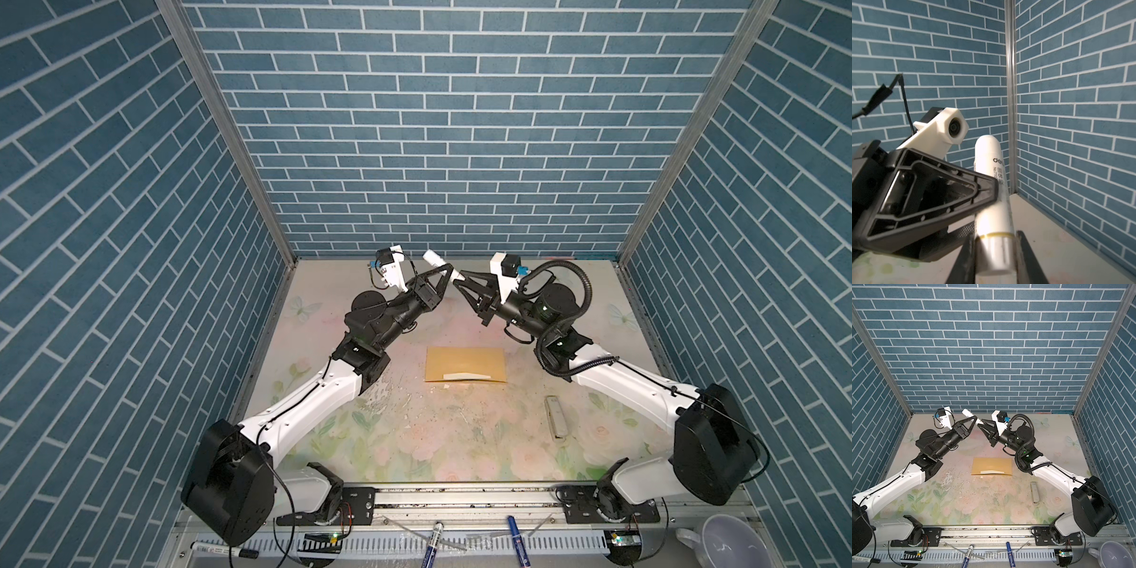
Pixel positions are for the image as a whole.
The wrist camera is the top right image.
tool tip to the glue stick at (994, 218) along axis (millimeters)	6
